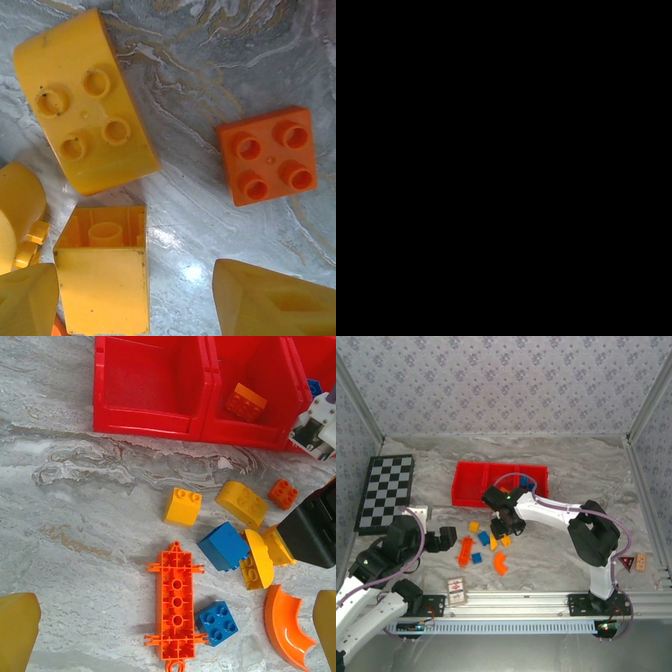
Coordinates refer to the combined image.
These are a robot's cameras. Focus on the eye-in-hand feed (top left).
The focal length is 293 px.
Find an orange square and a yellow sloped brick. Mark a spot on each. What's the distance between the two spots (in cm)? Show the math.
Orange square: pixel (268, 156), depth ≈ 10.6 cm
Yellow sloped brick: pixel (83, 138), depth ≈ 9.7 cm
Difference across the image ≈ 6.6 cm
Depth difference = 10.6 − 9.7 = 0.9 cm
Distance = √(difference across the image² + depth difference²) = √(6.6² + 0.9²) = 6.7 cm
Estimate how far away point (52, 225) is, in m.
0.132
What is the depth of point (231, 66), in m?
0.107
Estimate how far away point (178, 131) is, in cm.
11.5
